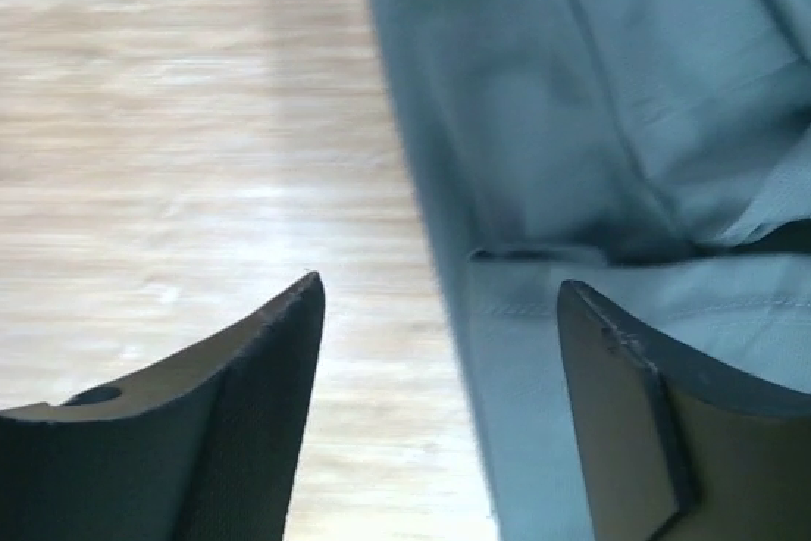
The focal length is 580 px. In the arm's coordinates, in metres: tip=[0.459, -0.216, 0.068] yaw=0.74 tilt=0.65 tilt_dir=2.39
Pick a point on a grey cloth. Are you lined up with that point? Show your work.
Grey cloth: pixel (657, 65)
Going straight down, the gripper lands at: (454, 242)
Error right in the image ≈ 0.060 m
Error up in the image ≈ 0.057 m
Image right, in the arm's axes = (cos(yaw), sin(yaw)) = (cos(0.74), sin(0.74)) = (0.738, 0.674)
Image up, in the arm's axes = (-sin(yaw), cos(yaw)) = (-0.674, 0.738)
Move = error right × image right + error up × image up = 0.060 × (0.738, 0.674) + 0.057 × (-0.674, 0.738) = (0.006, 0.083) m
Target = tip + move = (0.459, -0.216) + (0.006, 0.083) = (0.465, -0.133) m
Distance to move = √(0.006² + 0.083²) = 0.083 m
Lined up (within 0.02 m)? 0.083 ≥ 0.02, so no
